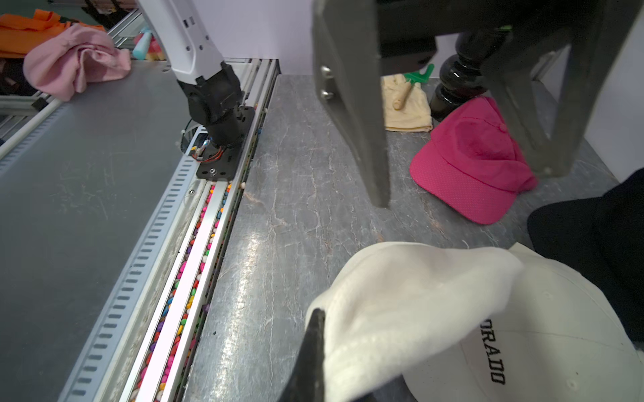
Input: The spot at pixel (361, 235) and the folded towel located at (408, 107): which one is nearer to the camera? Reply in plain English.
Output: The spot at pixel (361, 235) is closest.
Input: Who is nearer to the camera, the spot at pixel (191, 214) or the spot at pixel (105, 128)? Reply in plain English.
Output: The spot at pixel (191, 214), it seems.
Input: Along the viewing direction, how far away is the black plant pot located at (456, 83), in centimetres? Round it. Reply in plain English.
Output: Roughly 45 centimeters.
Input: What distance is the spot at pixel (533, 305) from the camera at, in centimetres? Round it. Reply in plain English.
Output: The spot at pixel (533, 305) sits about 22 centimeters away.
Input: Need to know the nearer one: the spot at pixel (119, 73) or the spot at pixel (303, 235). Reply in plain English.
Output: The spot at pixel (303, 235) is nearer the lens.
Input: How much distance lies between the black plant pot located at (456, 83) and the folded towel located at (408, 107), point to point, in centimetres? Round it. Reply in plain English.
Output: The distance is about 11 centimeters.
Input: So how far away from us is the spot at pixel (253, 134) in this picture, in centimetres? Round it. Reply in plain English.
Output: Close to 51 centimeters.
